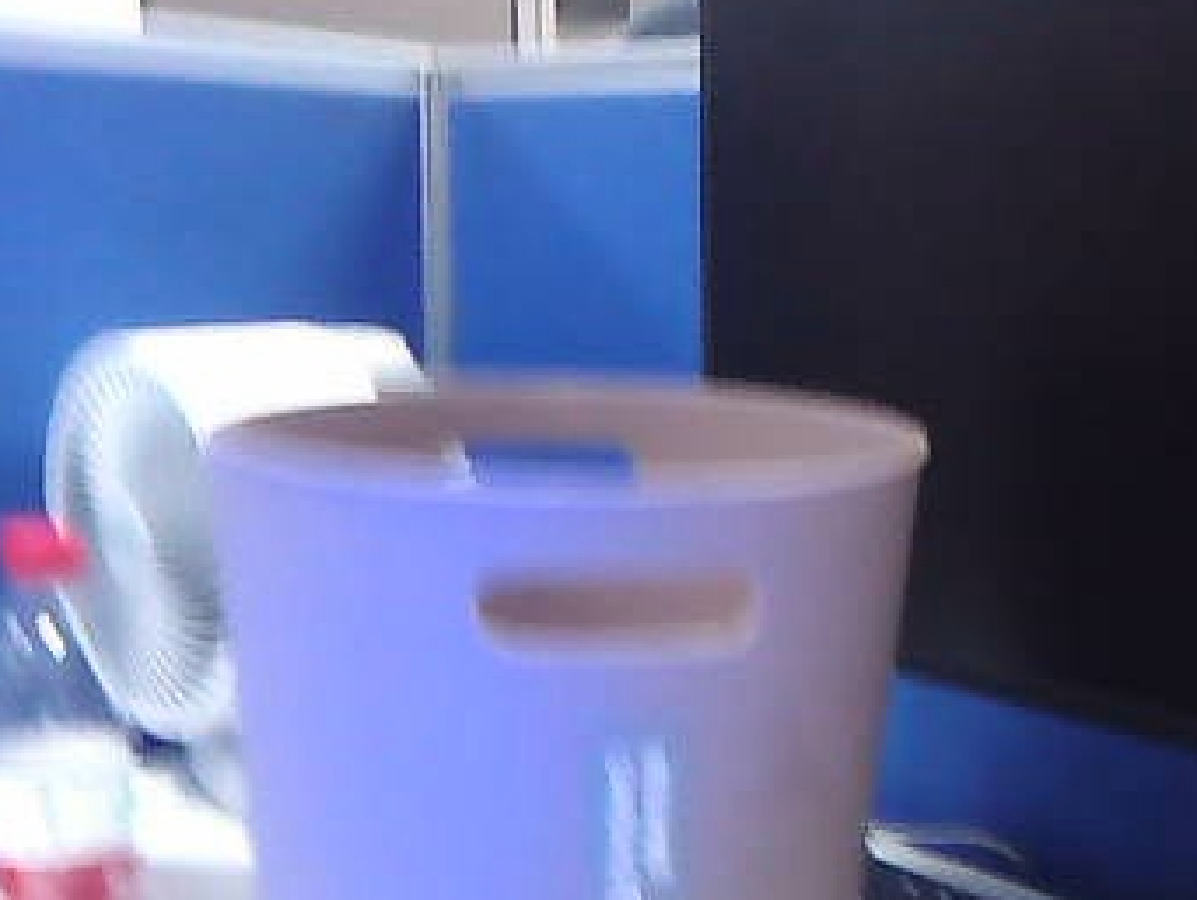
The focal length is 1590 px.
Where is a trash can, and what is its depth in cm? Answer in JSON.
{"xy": [565, 632], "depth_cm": 36.4}
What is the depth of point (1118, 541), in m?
0.569
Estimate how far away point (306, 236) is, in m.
0.947
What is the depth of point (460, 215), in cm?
99.0
